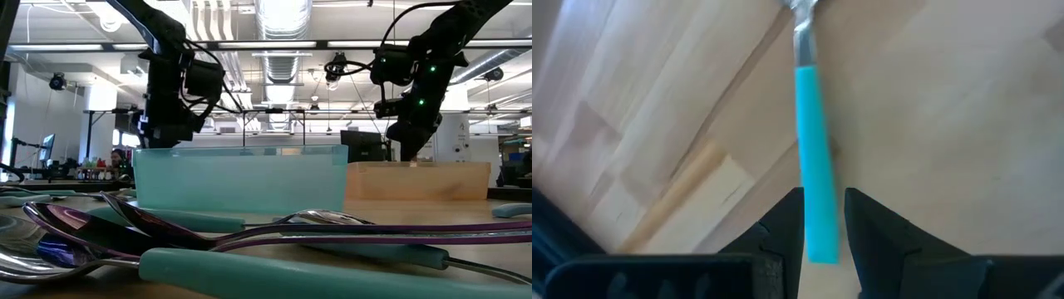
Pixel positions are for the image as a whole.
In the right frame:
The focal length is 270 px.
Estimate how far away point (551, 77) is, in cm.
18.6
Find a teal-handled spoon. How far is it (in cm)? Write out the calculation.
Location: (813, 158)
Opposite edges: (797, 133), (826, 131)
Size in the image = √((826 − 797)² + (133 − 131)²) = 29 px
True size ≈ 1.5 cm
Depth = focal length × true size / size in the image = 270 × 1.5 / 29 = 14.0 cm
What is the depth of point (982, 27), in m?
0.117
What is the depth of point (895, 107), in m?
0.135
